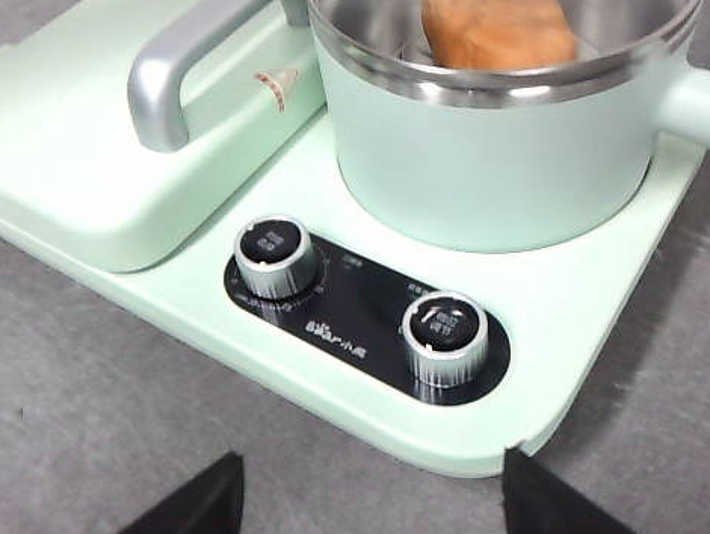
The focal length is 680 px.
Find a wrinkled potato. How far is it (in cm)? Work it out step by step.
Position in the image: (488, 17)
Edge pixels: (423, 13), (562, 13)
Apparent span = 562 - 423 = 139 px
Real span: about 5.7 cm
Depth = focal length * real span / apparent span = 680 * 5.7 / 139 = 27.9 cm
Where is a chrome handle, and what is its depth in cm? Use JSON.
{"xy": [160, 68], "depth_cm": 29.5}
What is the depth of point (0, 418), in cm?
34.2
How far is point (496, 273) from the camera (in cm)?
29.8
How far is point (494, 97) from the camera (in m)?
0.24
